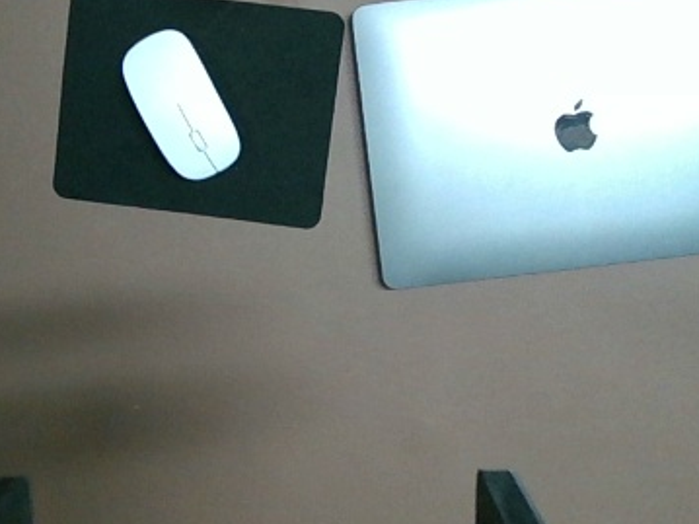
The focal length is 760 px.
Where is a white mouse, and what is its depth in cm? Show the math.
Position in the image: (172, 90)
Opposite edges: (145, 37), (215, 174)
Size in pixels = sqrt((215 - 145)^2 + (174 - 37)^2) = 154 px
Real size: about 11.2 cm
Distance from the camera = focal length * real size / size in pixels = 760 * 11.2 / 154 = 55.3 cm
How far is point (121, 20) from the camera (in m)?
0.565
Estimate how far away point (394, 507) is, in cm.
58.9
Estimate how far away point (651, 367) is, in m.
0.572
